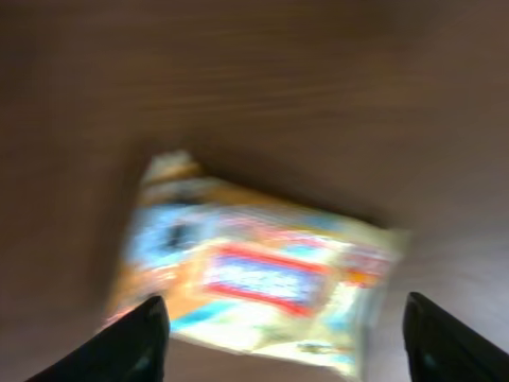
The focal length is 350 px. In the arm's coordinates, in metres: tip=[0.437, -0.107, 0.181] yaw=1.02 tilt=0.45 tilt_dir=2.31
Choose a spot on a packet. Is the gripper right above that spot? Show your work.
Packet: pixel (264, 268)
Going straight down, the gripper lands at: (258, 232)
Offset right in the image ~ 0.005 m
Offset up in the image ~ -0.027 m
Image right, in the arm's axes = (cos(yaw), sin(yaw)) = (cos(1.02), sin(1.02)) = (0.523, 0.852)
Image up, in the arm's axes = (-sin(yaw), cos(yaw)) = (-0.852, 0.523)
Move = offset right * image right + offset up * image up = 0.005 * (0.523, 0.852) + (-0.027) * (-0.852, 0.523) = (0.026, -0.010) m
Goal = tip + move = (0.437, -0.107) + (0.026, -0.010) = (0.463, -0.117) m
Distance to move = sqrt(0.026**2 + (-0.010)**2) = 0.028 m
Lined up (within 0.02 m)? 0.028 >= 0.02, so no
